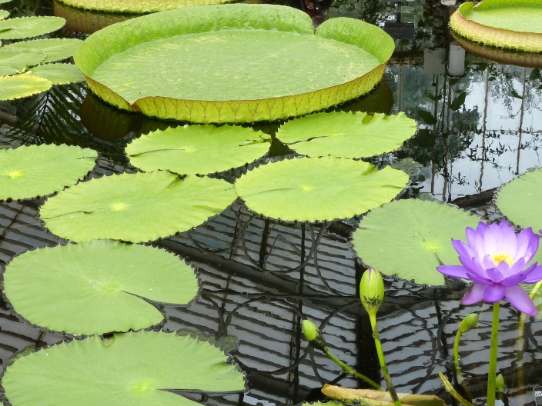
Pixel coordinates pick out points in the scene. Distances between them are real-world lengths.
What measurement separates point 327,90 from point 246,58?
1.76 feet

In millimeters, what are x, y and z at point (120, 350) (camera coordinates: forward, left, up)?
(1433, 282, -276)

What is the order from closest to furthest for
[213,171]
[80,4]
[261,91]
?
[213,171] < [261,91] < [80,4]

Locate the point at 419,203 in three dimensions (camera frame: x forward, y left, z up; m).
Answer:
(1.87, -0.36, 0.00)

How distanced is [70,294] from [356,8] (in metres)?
2.42

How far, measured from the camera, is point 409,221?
5.88 ft

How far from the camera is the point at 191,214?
1879mm

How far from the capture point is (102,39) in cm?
280

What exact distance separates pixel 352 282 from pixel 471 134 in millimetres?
923

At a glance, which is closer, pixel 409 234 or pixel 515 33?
pixel 409 234

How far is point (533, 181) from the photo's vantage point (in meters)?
1.96

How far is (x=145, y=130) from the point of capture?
2461mm

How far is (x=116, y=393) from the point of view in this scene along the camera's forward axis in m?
1.32

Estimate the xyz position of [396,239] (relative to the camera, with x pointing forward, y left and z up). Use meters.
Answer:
(1.74, -0.29, -0.08)

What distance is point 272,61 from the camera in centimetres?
277

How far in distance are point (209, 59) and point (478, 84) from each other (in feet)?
3.25

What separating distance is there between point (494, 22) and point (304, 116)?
47.4 inches

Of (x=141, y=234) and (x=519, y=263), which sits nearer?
(x=519, y=263)

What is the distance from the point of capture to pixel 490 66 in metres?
2.89

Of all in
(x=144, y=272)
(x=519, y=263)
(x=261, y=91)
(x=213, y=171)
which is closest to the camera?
(x=519, y=263)

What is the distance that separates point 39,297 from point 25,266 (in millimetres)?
138

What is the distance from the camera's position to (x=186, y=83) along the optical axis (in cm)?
261

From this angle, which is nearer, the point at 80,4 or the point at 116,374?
the point at 116,374
